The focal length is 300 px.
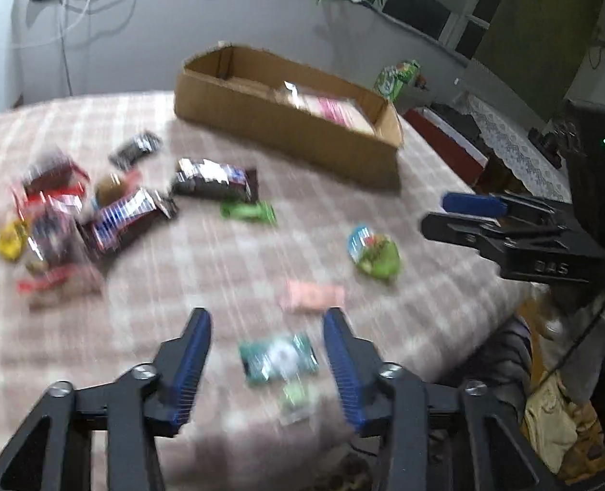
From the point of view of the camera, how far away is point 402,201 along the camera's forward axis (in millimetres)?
337

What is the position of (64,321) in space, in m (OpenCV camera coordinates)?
(-0.144, 0.049, 0.134)

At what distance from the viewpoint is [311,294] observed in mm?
210

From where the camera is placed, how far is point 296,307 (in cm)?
20.1

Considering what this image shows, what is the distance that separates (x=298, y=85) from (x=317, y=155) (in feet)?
0.56

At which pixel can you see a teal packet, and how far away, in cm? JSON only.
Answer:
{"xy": [278, 359], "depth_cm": 17.2}

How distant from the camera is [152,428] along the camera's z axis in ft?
0.20

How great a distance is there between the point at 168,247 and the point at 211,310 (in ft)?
0.19

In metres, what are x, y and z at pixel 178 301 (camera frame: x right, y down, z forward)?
(-0.078, 0.037, 0.174)

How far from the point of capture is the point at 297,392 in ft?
0.54

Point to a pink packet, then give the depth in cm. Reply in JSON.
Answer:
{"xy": [312, 297], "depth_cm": 20.8}

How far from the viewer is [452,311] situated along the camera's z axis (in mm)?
254

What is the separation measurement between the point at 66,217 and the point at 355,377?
0.19 metres

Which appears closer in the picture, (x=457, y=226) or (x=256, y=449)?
(x=256, y=449)

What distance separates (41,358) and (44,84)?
0.76 metres

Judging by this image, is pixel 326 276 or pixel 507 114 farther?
pixel 507 114

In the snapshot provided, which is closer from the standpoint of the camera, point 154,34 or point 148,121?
point 148,121

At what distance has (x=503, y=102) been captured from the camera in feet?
3.76

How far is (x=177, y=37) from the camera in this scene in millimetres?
548
